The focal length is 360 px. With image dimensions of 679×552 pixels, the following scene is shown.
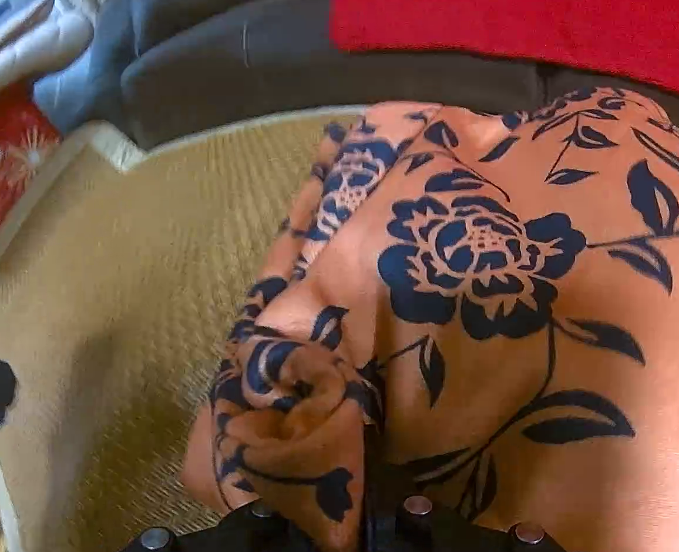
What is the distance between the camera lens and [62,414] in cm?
29.8

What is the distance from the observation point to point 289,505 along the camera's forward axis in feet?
0.251

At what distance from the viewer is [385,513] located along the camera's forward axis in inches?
2.94

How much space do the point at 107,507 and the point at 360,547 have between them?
0.925 feet

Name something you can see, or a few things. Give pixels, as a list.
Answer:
- woven tan mat [124,280]
- orange garment [535,303]

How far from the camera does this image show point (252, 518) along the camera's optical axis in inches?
2.90

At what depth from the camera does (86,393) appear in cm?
30.8

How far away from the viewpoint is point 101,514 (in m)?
0.212

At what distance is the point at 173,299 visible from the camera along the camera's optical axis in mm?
352

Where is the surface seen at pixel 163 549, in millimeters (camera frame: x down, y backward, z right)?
(60, -57, -40)

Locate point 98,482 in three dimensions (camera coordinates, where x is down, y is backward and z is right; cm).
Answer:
(17.9, -23.6, -22.4)

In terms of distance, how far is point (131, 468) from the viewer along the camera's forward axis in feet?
0.777
